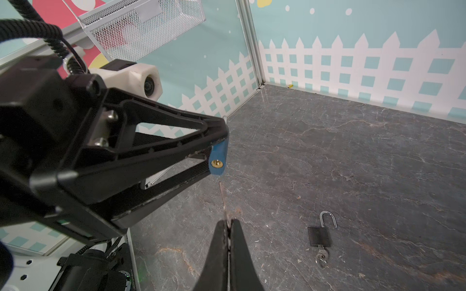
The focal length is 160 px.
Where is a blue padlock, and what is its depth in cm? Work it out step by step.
Location: (218, 151)
Edges: (215, 175), (219, 142)
Span in pixels = √((219 − 215)² + (175 − 142)²) = 33 px
Actual span ≈ 2.3 cm
Distance = focal length × actual span / span in pixels = 160 × 2.3 / 33 = 11.2 cm
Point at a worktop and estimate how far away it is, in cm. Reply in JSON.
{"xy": [353, 156], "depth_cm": 37.7}
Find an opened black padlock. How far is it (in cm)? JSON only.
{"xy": [320, 236], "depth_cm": 29.1}
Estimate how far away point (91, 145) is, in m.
0.075
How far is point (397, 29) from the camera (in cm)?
36.3
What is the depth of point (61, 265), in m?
0.271
